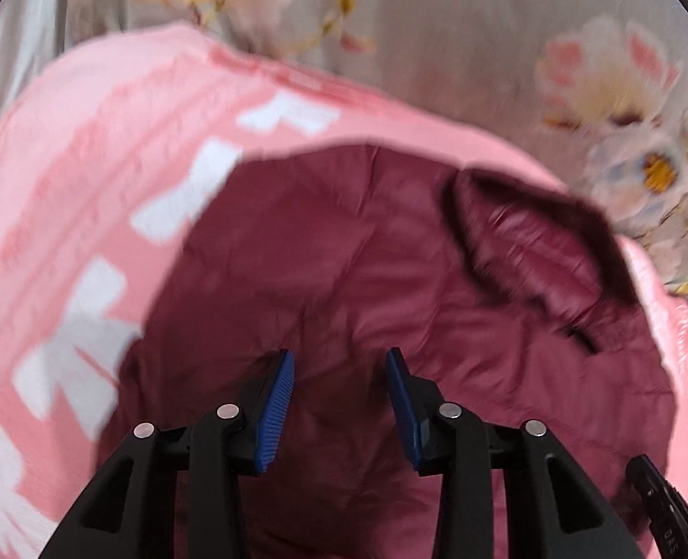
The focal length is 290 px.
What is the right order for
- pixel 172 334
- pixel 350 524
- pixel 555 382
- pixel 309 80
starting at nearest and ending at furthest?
pixel 350 524, pixel 172 334, pixel 555 382, pixel 309 80

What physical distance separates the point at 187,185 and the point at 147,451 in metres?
0.206

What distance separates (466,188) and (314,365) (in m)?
0.162

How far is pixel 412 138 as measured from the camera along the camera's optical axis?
0.916 feet

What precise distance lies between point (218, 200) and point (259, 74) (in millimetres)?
237

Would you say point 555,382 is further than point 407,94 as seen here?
No

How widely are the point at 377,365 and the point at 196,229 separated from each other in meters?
0.128

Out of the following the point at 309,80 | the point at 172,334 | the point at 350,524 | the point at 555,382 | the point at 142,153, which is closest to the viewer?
the point at 350,524

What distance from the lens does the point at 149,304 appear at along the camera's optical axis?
0.155m

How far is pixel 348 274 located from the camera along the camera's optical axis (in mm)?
171

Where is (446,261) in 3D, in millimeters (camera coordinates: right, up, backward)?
(70, 12, -191)

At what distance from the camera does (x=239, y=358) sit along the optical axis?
13.3 cm

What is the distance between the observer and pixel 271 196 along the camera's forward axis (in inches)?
7.34

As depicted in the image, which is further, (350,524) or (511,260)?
(511,260)

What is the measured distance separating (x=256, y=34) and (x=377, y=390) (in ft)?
1.331

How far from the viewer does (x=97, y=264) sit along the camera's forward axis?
15.3cm

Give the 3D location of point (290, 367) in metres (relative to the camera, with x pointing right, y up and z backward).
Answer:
(-0.022, -0.037, -0.116)

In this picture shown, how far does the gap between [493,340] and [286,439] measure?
0.136m

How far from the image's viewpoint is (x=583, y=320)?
0.634 feet

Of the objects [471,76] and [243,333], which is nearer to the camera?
[243,333]

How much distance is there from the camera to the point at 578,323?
7.50 inches

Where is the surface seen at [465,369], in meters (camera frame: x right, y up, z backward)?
(0.070, -0.052, -0.153)

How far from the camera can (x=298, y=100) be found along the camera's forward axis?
0.285 meters
